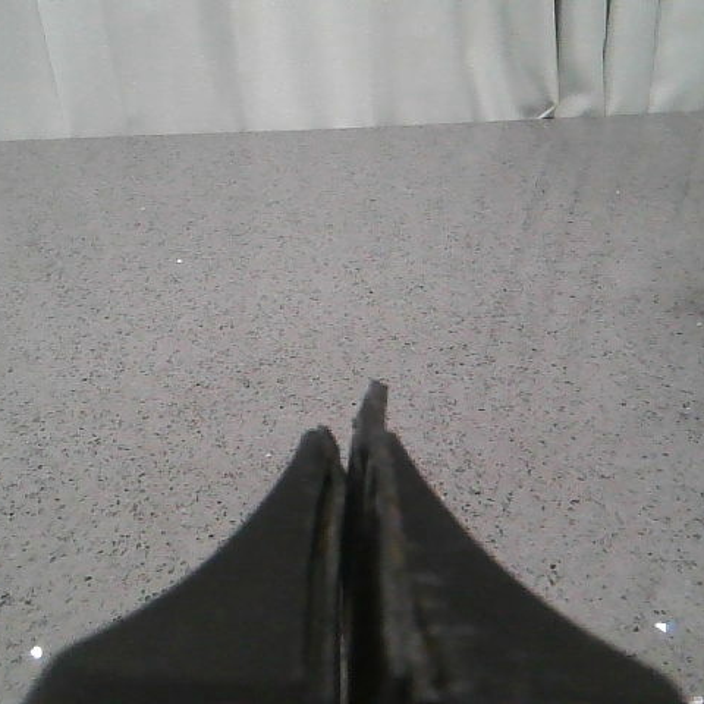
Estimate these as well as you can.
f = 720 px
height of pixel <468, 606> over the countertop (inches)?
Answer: 8.3 inches
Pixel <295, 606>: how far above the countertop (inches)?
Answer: 8.4 inches
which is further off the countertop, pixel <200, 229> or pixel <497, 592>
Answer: pixel <497, 592>
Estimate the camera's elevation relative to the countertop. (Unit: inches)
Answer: 10.7 inches
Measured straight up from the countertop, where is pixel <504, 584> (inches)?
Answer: 8.2 inches
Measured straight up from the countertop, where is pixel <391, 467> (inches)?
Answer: 7.8 inches
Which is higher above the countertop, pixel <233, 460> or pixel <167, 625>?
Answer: pixel <167, 625>
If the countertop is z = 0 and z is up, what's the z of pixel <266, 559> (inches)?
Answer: 8.2 inches
